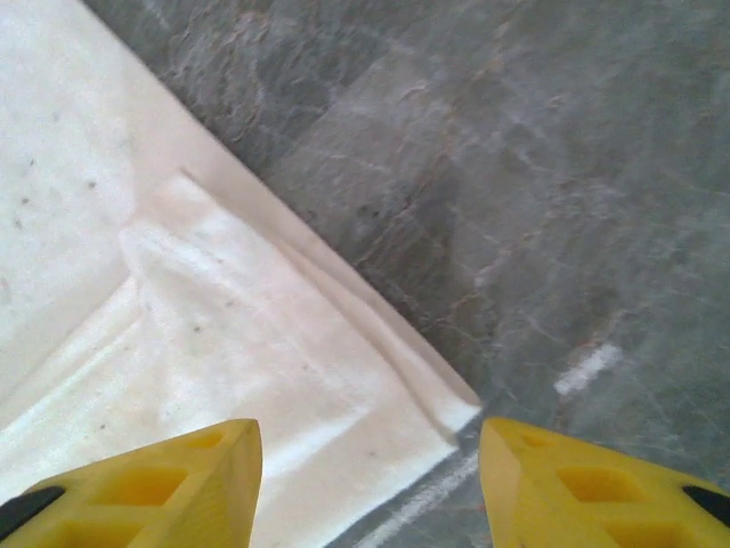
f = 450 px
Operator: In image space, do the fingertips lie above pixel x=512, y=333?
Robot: No.
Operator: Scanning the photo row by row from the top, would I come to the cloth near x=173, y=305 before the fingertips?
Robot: Yes.
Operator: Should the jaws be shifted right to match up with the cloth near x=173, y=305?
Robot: No
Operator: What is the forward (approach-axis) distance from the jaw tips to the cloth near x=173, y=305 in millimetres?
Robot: About 57 millimeters.
